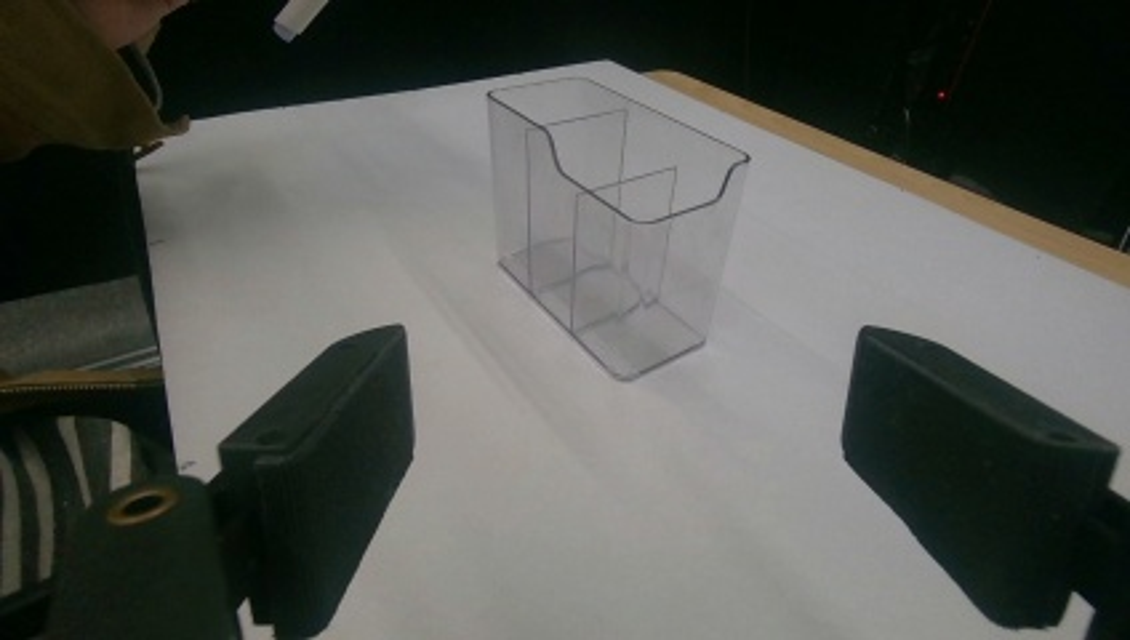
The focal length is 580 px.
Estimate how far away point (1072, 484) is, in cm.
6.1
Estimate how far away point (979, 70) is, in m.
1.865
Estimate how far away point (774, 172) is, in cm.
48.2
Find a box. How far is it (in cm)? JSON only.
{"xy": [622, 284], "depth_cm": 24.4}
